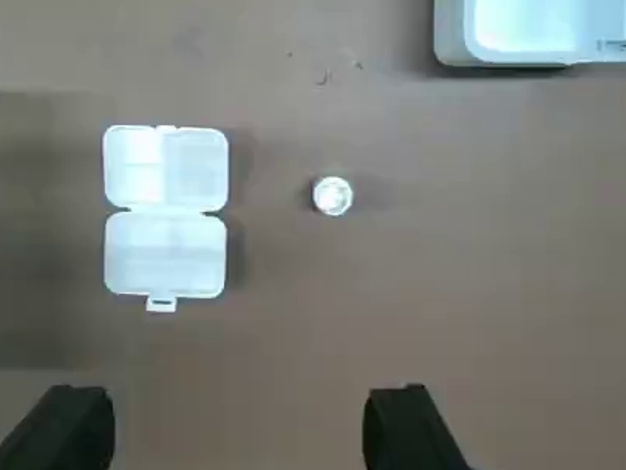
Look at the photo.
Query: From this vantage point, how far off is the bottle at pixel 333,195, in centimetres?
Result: That's 50.7 centimetres.
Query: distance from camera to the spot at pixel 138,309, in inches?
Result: 22.4 inches, roughly.
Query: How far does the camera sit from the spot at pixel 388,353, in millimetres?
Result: The spot at pixel 388,353 sits about 585 millimetres away.
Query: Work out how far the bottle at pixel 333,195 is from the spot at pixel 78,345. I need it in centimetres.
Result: Approximately 29.1 centimetres.
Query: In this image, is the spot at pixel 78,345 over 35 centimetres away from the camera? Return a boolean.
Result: True
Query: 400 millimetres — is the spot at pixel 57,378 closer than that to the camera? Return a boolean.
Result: False
